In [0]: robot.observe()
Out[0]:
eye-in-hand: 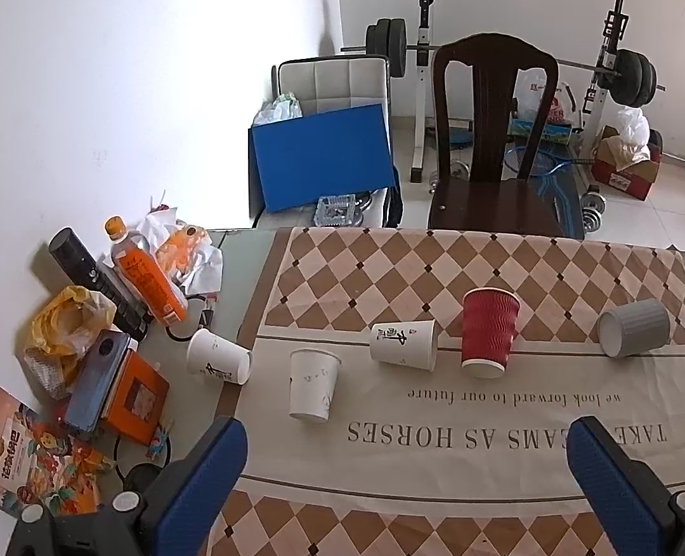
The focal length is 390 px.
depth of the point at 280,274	71.8 cm
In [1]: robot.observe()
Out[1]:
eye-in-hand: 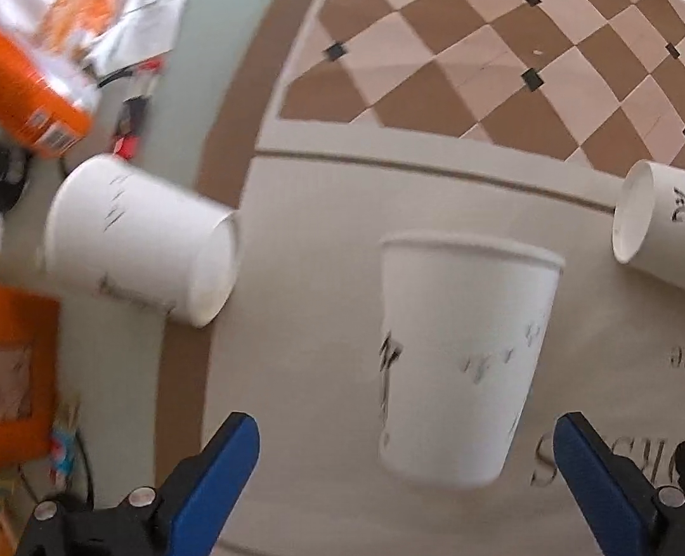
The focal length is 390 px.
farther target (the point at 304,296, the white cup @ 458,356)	The point at 304,296
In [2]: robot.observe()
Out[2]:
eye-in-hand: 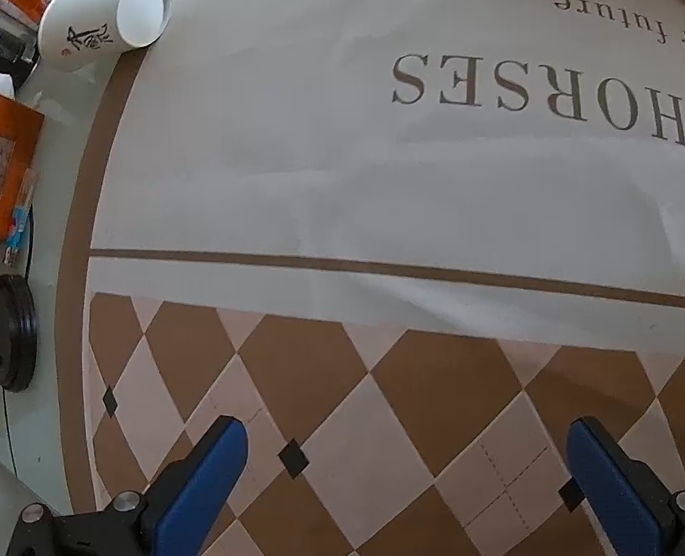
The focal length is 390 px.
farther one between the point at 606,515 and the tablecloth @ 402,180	The tablecloth @ 402,180
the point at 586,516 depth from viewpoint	11.7 cm
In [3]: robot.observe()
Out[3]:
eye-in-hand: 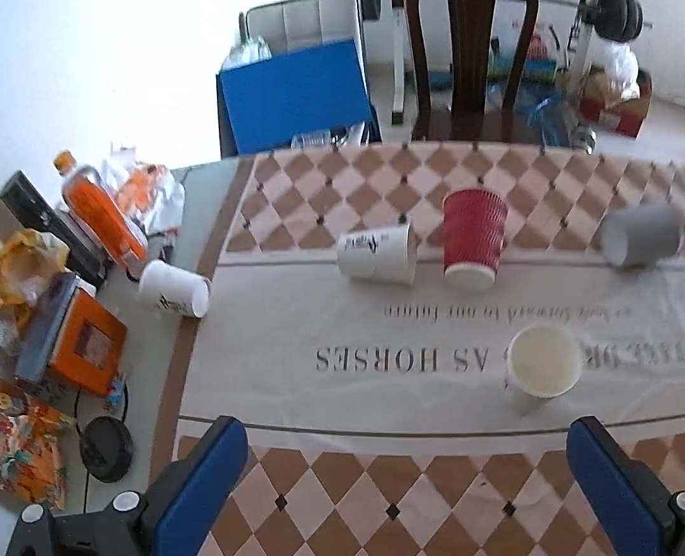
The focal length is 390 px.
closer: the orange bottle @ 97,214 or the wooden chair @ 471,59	The orange bottle
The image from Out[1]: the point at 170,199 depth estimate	16.2 cm
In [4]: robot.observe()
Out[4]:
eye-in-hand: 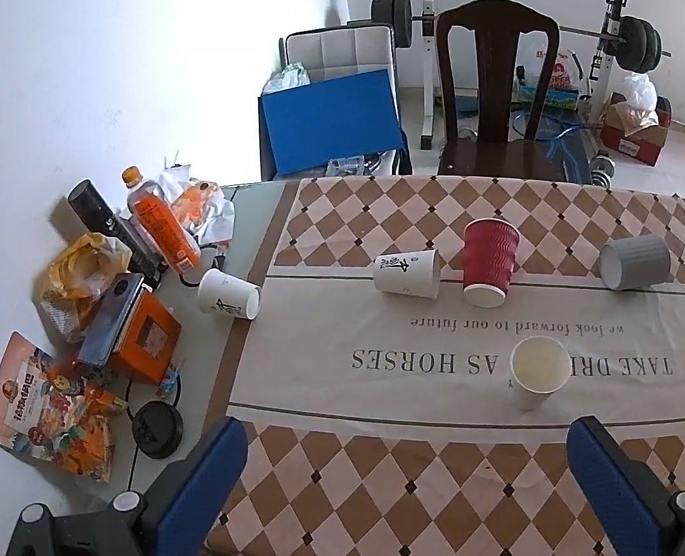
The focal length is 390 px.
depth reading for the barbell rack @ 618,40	137.5 cm
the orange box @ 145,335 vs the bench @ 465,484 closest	The bench
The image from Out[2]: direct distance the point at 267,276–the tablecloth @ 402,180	6.9 cm
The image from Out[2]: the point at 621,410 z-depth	12.0 cm
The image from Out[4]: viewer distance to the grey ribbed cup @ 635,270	46.4 cm
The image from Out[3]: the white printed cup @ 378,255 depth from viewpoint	45.9 cm
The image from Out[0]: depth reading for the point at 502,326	50.4 cm
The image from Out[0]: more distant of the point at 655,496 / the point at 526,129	The point at 526,129
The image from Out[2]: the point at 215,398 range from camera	16.9 cm
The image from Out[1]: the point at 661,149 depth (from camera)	17.4 cm
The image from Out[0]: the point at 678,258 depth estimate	60.6 cm
